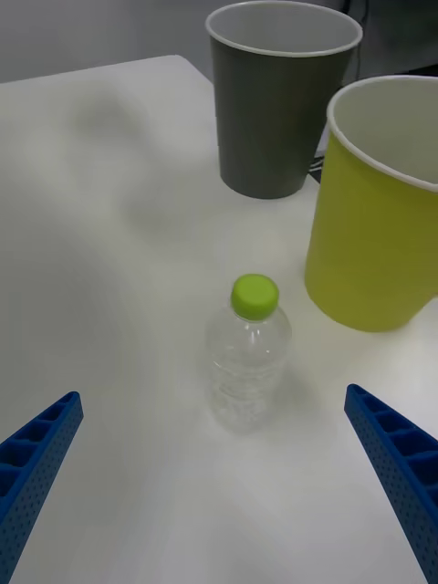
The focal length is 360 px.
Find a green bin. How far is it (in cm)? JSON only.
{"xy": [379, 205], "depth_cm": 30.6}
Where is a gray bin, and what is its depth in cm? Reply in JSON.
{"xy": [278, 96], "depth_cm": 45.8}
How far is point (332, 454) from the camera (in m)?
0.369
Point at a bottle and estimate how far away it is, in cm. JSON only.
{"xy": [246, 360], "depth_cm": 25.4}
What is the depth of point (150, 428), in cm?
37.9
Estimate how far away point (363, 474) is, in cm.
35.8
